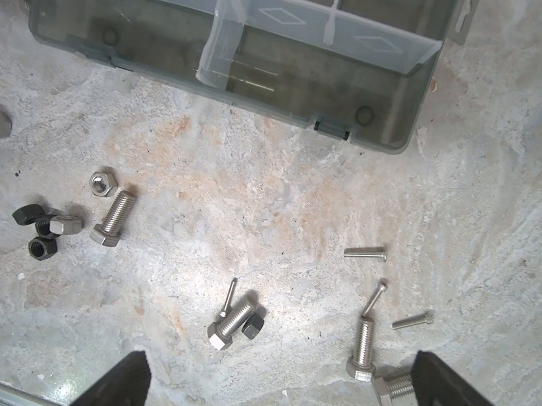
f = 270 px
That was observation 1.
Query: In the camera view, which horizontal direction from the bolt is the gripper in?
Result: Right
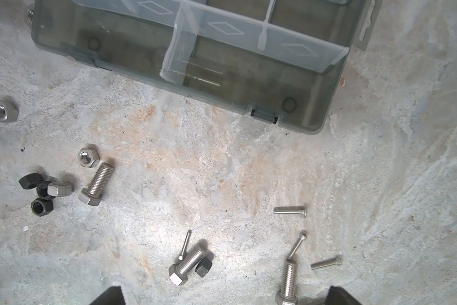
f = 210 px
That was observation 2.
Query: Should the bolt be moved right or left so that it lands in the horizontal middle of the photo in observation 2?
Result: Right
